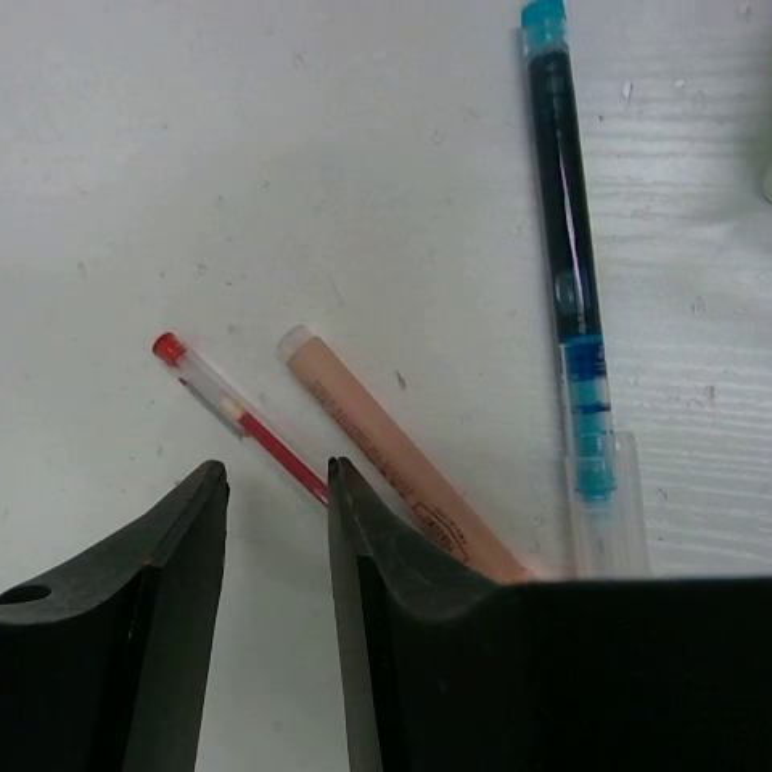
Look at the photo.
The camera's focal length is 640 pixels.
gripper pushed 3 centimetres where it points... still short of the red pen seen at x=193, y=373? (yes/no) Yes
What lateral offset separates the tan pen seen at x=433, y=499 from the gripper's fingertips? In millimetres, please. It comes to 38 millimetres to the right.
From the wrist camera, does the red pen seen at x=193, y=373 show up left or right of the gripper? For the red pen seen at x=193, y=373, it's left.
